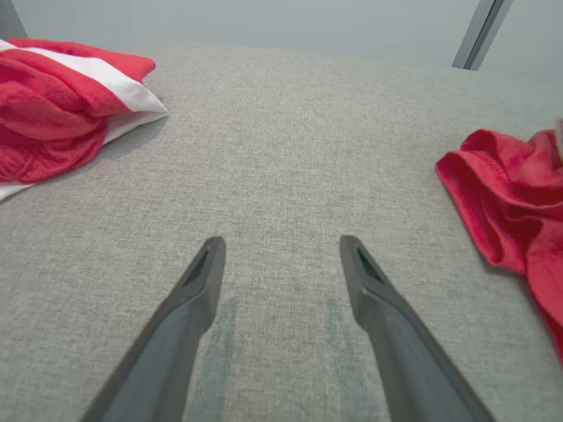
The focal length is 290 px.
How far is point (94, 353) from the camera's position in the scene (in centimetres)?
11.5

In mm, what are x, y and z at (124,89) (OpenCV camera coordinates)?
(-92, -72, 173)

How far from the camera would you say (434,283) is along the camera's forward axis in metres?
0.136

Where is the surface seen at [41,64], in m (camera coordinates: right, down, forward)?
(-0.130, -0.080, 0.157)

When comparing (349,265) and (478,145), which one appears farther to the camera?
(478,145)

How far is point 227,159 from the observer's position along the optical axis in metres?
0.190

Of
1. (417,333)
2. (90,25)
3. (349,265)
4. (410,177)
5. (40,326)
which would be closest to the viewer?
(417,333)

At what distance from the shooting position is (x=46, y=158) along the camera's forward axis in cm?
17.1

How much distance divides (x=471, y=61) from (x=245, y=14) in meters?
0.499

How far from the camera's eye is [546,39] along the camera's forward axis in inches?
22.42

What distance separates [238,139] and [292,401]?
162 mm

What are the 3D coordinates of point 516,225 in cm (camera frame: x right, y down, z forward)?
(12.3, 0.7, 14.3)

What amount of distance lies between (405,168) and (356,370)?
130 mm

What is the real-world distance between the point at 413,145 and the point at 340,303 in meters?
0.136

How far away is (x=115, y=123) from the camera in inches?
7.80

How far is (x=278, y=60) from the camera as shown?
32.5cm

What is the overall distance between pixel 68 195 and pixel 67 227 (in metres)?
0.025

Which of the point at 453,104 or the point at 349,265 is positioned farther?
the point at 453,104

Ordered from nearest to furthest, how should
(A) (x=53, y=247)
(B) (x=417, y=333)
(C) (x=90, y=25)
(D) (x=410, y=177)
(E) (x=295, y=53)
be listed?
1. (B) (x=417, y=333)
2. (A) (x=53, y=247)
3. (D) (x=410, y=177)
4. (E) (x=295, y=53)
5. (C) (x=90, y=25)

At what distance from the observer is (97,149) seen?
0.188 meters

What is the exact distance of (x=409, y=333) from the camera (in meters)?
0.063

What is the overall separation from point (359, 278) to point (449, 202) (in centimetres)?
12.2
